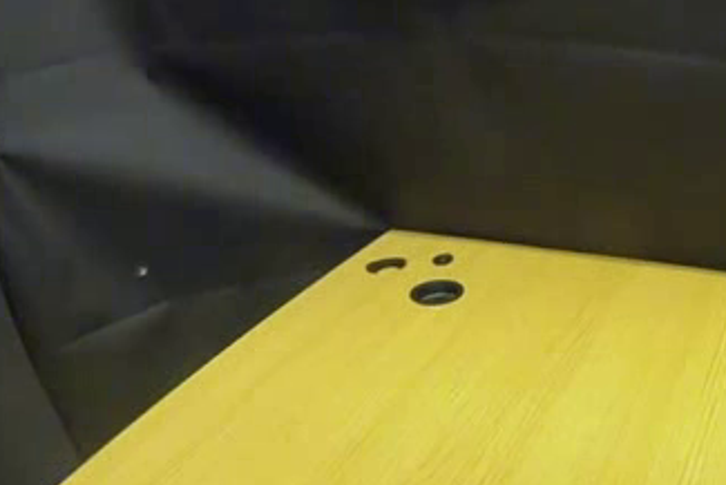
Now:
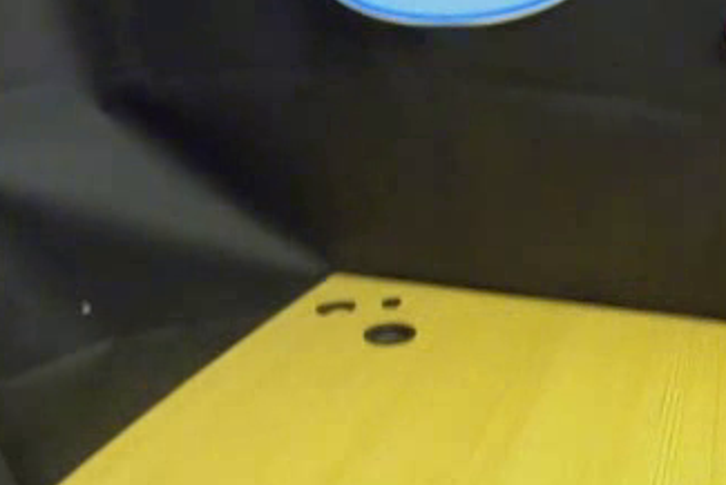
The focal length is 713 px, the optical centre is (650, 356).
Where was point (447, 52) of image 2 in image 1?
[484, 9]
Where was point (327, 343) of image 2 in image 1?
[374, 302]
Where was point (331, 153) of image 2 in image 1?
[375, 113]
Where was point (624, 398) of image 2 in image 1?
[672, 364]
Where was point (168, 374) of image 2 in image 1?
[226, 335]
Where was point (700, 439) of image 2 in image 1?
out of view
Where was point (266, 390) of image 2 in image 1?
[310, 354]
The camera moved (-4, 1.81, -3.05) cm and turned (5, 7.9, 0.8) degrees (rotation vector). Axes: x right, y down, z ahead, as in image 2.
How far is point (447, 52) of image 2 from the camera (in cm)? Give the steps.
Match in image 1: (484, 9)
Lens distortion: too large to triangulate
Depth: about 56.5 cm
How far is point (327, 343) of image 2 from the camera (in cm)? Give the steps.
Match in image 1: (374, 302)
Lens distortion: too large to triangulate
Depth: about 64.6 cm
